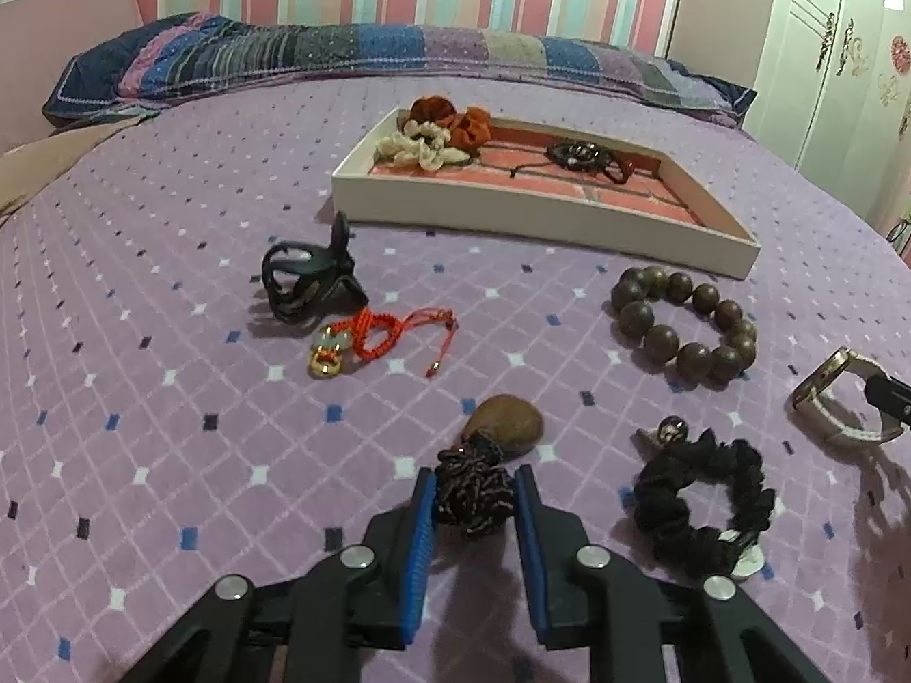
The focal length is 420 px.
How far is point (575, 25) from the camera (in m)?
1.279
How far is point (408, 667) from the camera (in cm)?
9.7
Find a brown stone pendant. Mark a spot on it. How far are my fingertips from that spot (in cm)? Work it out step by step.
Where the fingertips would meet: pixel (470, 477), depth ≈ 13.1 cm
Brown stone pendant: pixel (506, 423), depth ≈ 15.2 cm
Ahead = object depth - fingertip depth = 15.2 - 13.1 = 2.1 cm
Right of the fingertips ≈ 1.3 cm
Down from the fingertips ≈ -1.4 cm
Distance = sqrt(ahead^2 + right^2 + down^2) = sqrt(2.1^2 + 1.3^2 + (-1.4)^2) = 2.8 cm
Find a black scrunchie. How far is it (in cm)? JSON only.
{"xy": [704, 500], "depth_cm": 14.7}
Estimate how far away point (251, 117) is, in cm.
51.3
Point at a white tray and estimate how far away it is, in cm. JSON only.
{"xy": [540, 214], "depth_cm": 26.9}
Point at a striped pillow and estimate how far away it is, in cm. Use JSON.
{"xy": [370, 50], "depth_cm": 79.1}
